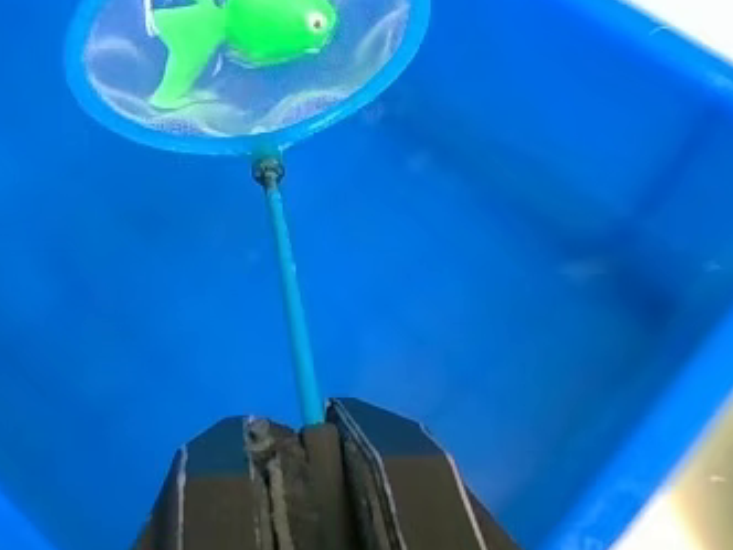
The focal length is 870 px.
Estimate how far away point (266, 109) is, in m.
0.178
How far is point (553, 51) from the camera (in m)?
0.212
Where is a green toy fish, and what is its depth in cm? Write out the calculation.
Pixel: (266, 20)
Endpoints: (147, 32), (337, 23)
Span in the image = √((337 - 147)² + (32 - 23)²) = 190 px
Physical span ≈ 4.1 cm
Distance = focal length × physical span / span in the image = 870 × 4.1 / 190 = 18.8 cm
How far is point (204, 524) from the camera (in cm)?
6.8
